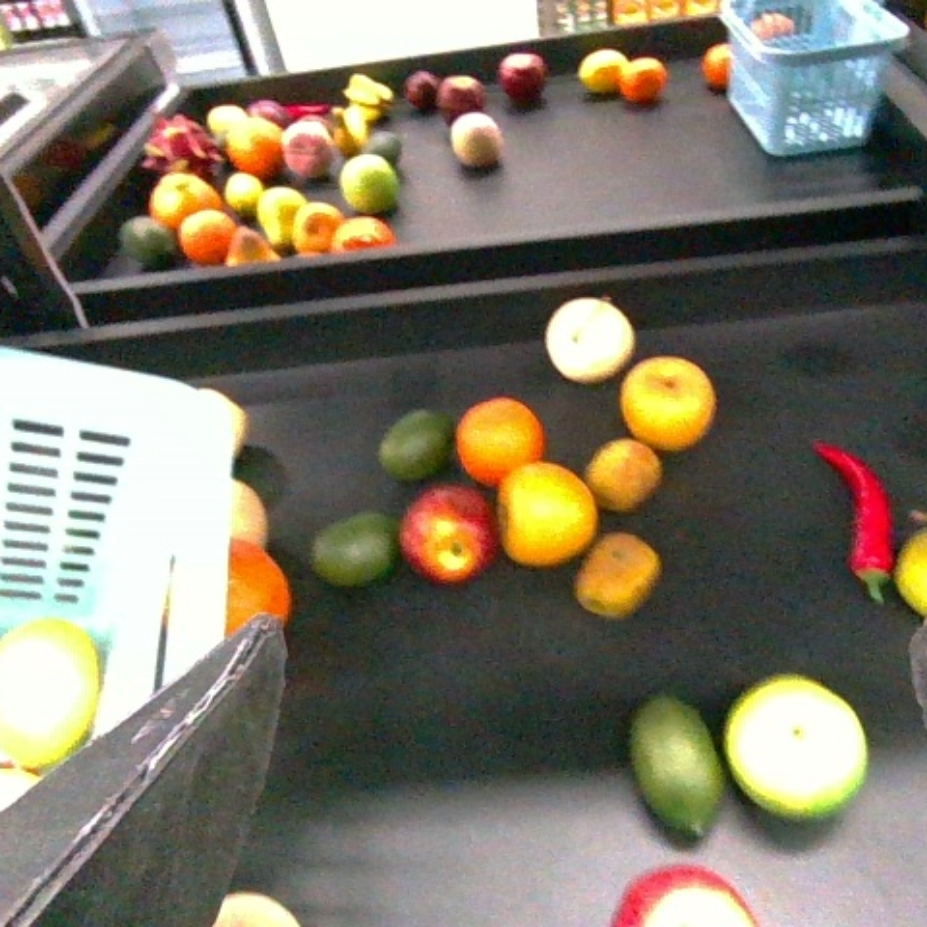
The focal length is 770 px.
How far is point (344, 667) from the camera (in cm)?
60.0
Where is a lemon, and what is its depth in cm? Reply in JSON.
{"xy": [37, 688], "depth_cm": 41.9}
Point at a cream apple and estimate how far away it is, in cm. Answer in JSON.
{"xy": [588, 338], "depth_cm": 78.3}
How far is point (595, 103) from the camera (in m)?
1.448
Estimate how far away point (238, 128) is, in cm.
133.5
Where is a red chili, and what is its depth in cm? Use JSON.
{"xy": [870, 516], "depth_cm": 62.3}
